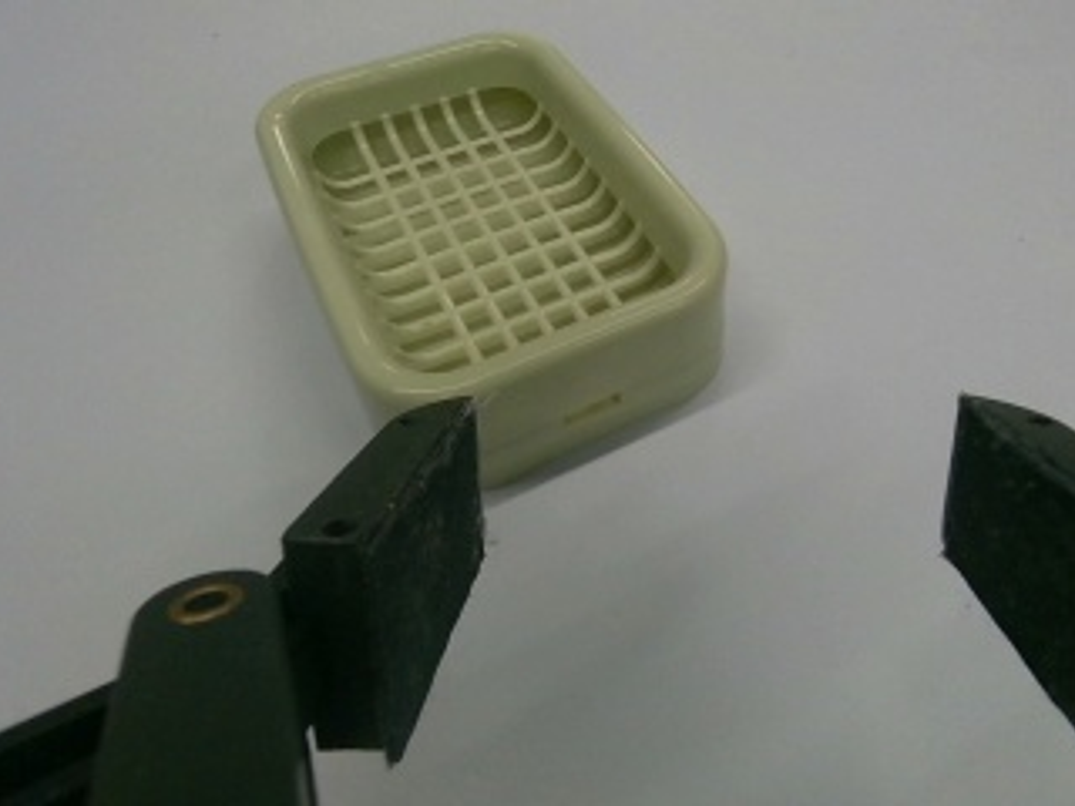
Prompt: How wide must the gripper open to fit around the green soap dish? A rough figure will do. Reply in plain English.
Response: Somewhere near 8 centimeters.

